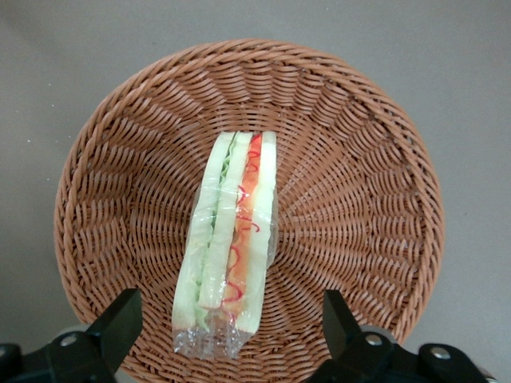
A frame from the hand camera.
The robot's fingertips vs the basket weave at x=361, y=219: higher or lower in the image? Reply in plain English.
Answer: The robot's fingertips are lower in the image.
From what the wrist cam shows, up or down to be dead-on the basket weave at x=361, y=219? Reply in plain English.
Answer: To line up on the basket weave, the camera view shows the gripper should go up.
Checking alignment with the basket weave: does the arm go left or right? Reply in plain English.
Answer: Aligning the TCP with the basket weave requires a shift to the right.
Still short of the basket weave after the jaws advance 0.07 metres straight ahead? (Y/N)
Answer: Y
